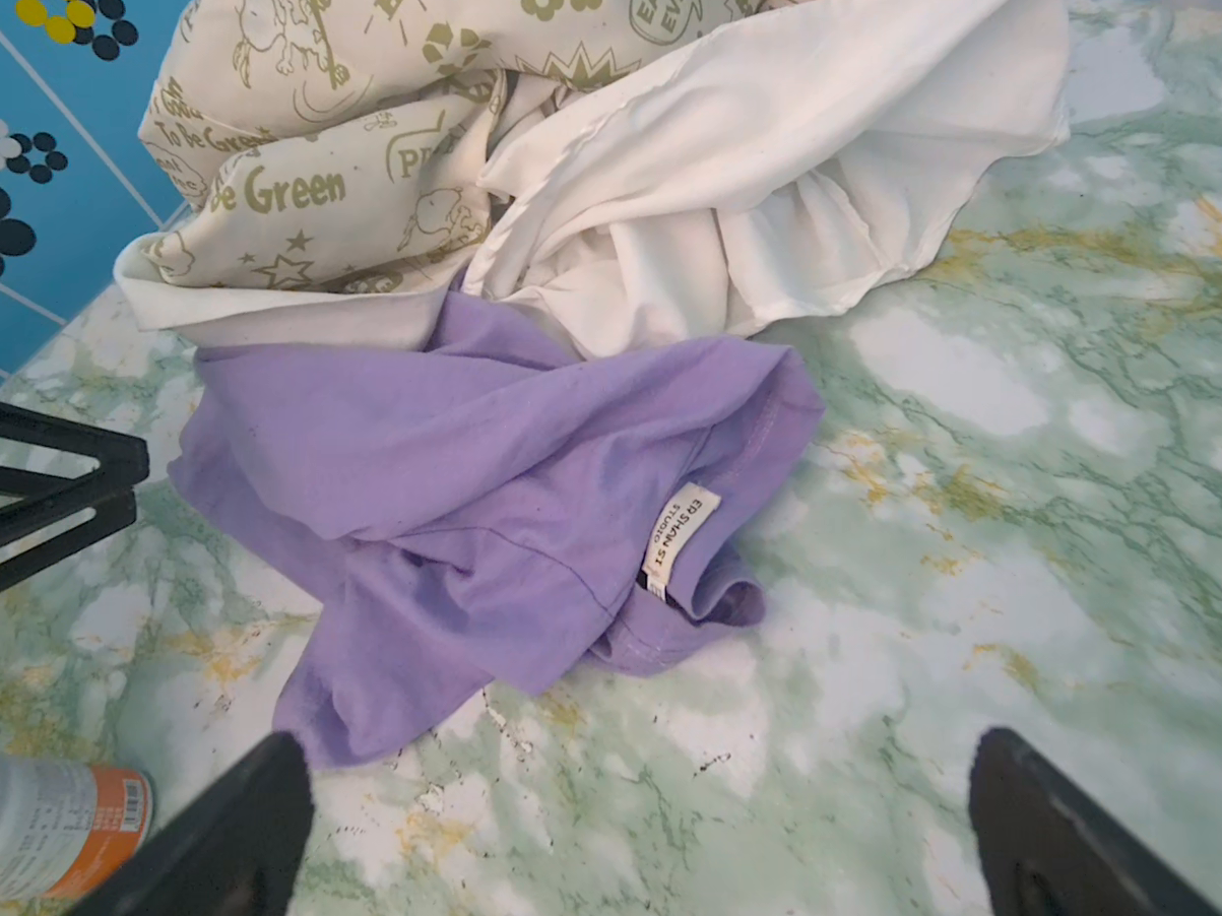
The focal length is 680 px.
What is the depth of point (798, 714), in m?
0.24
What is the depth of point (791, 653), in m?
0.26
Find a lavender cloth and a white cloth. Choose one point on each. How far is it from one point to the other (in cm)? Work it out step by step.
Lavender cloth: at (455, 481), depth ≈ 27.3 cm
White cloth: at (754, 181), depth ≈ 28.7 cm
Difference across the image ≈ 16.8 cm
Depth difference = 28.7 - 27.3 = 1.4 cm
Distance = √(difference across the image² + depth difference²) = √(16.8² + 1.4²) = 16.9 cm
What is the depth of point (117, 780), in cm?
29.0
